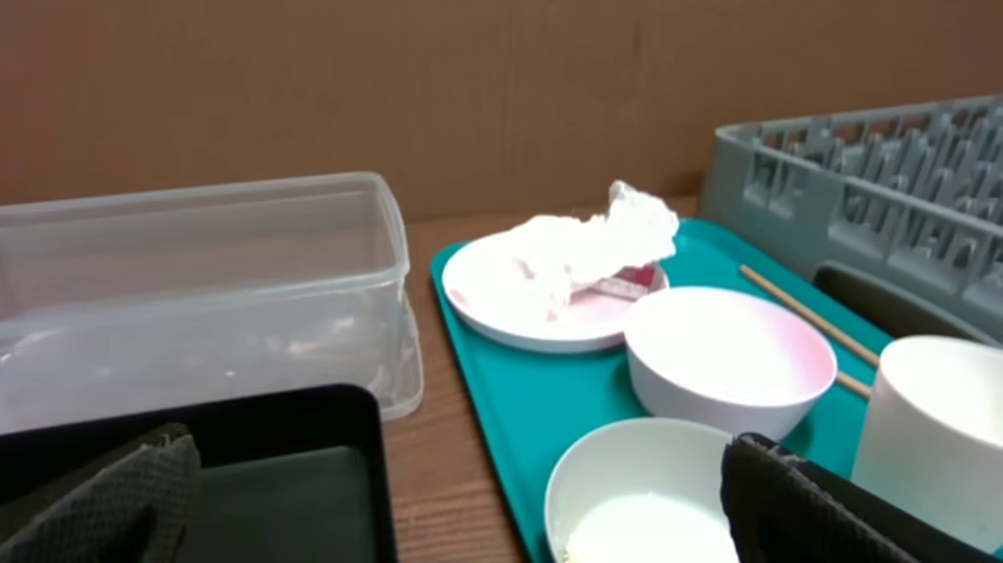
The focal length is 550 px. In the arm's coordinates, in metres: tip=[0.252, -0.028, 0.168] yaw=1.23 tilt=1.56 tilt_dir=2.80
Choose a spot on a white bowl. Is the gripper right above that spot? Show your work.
White bowl: pixel (734, 362)
Where the gripper would land: below the picture
Gap right in the picture ≈ 0.183 m
Gap up in the picture ≈ 0.229 m
Picture right, in the arm's axes = (cos(yaw), sin(yaw)) = (cos(1.23), sin(1.23)) = (0.334, 0.942)
Picture up, in the arm's axes = (-sin(yaw), cos(yaw)) = (-0.942, 0.334)
Move = gap right × picture right + gap up × picture up = 0.183 × (0.334, 0.942) + 0.229 × (-0.942, 0.334) = (-0.155, 0.249) m
Target = tip + move = (0.252, -0.028) + (-0.155, 0.249) = (0.097, 0.221) m
Length of the move = √((-0.155)² + 0.249²) = 0.293 m
Lined up (within 0.02 m)? 0.293 ≥ 0.02, so no
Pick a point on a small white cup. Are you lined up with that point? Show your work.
Small white cup: pixel (929, 453)
Where the gripper would land: below the picture
Gap right in the picture ≈ 0.195 m
Gap up in the picture ≈ 0.097 m
Picture right, in the arm's axes = (cos(yaw), sin(yaw)) = (cos(1.23), sin(1.23)) = (0.334, 0.942)
Picture up, in the arm's axes = (-sin(yaw), cos(yaw)) = (-0.942, 0.334)
Move = gap right × picture right + gap up × picture up = 0.195 × (0.334, 0.942) + 0.097 × (-0.942, 0.334) = (-0.026, 0.216) m
Target = tip + move = (0.252, -0.028) + (-0.026, 0.216) = (0.226, 0.188) m
Length of the move = √((-0.026)² + 0.216²) = 0.218 m
Lined up (within 0.02 m)? 0.218 ≥ 0.02, so no
